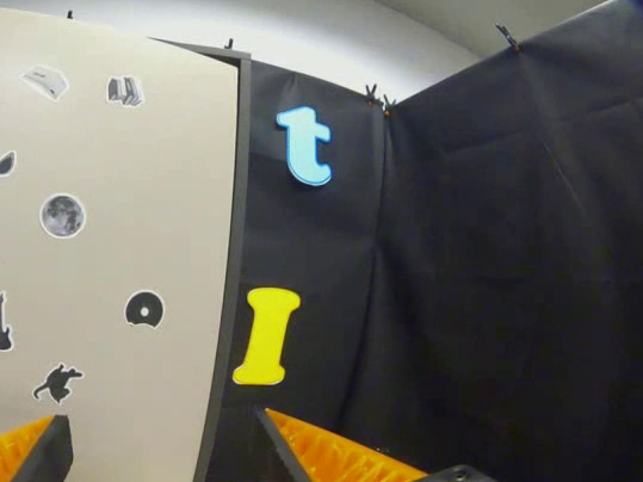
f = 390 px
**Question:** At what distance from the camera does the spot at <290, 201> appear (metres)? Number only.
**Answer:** 1.22

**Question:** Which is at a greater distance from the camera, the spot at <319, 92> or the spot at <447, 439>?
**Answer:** spot at <319, 92>

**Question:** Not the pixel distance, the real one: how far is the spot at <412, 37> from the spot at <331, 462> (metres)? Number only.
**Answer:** 2.65

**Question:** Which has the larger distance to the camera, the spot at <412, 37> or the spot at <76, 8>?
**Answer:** spot at <412, 37>

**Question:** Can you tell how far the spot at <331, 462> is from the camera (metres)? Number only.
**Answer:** 0.10

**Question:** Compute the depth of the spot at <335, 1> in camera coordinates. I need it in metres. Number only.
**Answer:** 1.77

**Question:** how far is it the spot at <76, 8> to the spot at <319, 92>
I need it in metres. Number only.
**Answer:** 0.92

